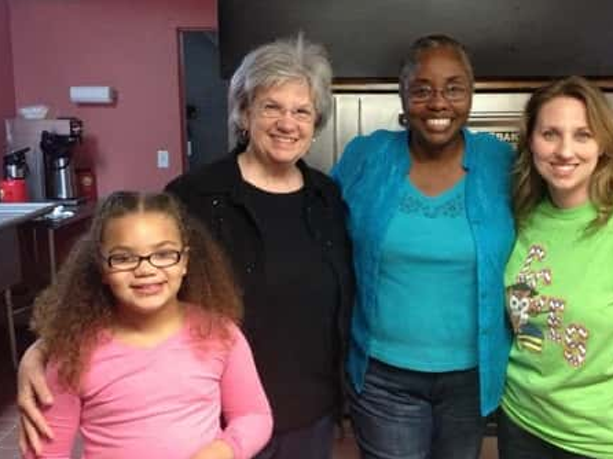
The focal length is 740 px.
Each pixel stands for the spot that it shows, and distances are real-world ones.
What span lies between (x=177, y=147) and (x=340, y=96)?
360 centimetres

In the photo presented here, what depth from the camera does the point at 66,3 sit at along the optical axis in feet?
17.2

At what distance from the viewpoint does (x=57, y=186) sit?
16.3 ft

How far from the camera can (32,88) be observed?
210 inches

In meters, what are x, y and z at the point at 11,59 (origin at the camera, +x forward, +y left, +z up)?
(5.30, 2.06, 1.19)

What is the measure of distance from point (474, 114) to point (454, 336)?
713 millimetres

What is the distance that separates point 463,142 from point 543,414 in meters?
0.55

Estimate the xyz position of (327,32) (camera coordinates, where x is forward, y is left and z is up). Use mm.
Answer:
(1860, -54, 494)

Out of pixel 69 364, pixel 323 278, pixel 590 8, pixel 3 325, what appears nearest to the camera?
pixel 69 364

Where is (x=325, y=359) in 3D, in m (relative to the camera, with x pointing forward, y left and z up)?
(1.40, -0.04, -0.25)

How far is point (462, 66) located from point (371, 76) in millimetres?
459

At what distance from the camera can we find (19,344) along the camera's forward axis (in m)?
4.46

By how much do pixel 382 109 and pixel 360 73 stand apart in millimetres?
107

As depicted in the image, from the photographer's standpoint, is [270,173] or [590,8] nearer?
[270,173]

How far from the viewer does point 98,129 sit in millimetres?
5331

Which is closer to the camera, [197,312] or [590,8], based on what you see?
[197,312]

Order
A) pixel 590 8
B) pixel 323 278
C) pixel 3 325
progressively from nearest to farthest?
pixel 323 278 → pixel 590 8 → pixel 3 325

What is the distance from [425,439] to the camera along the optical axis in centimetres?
149

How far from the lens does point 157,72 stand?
17.3ft

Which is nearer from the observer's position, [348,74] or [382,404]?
[382,404]

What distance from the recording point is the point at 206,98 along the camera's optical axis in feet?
21.2

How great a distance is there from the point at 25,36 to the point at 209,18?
1.29 meters

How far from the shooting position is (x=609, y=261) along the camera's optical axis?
4.14ft
